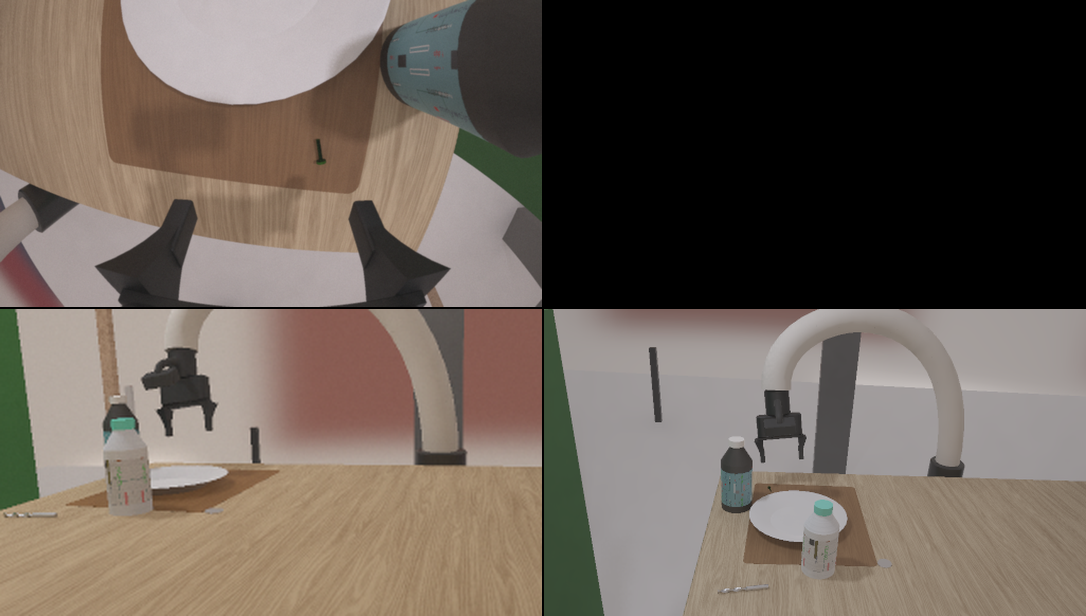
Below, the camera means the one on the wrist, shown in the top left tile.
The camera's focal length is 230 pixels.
> Find the depth of the bolt at (321, 159). Answer in mm.
Approx. 165 millimetres.
> Work out which of the bottle at (473, 69) and the spot at pixel (123, 156) is closer to the camera.
The bottle at (473, 69).
> Who's closer to the camera, the spot at pixel (282, 150) or the spot at pixel (93, 262)?
The spot at pixel (282, 150).
> From where the camera stands, is the spot at pixel (202, 101) or the spot at pixel (290, 233) closer?
The spot at pixel (202, 101).
> Is the spot at pixel (19, 89) less than 450 millimetres from the camera? True or false?
True.
> Camera-to-spot at pixel (185, 171) range? Answer in mm.
Approx. 188 millimetres.
> Measure the bolt at (321, 159) to the spot at pixel (202, 101), straight line. Answer in mm.
Approx. 97 millimetres.
